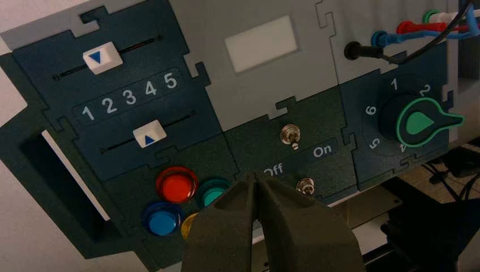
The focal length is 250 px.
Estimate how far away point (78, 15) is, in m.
0.147
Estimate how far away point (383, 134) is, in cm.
21.3
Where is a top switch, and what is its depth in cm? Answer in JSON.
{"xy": [102, 59], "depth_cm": 14.3}
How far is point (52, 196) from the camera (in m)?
0.180
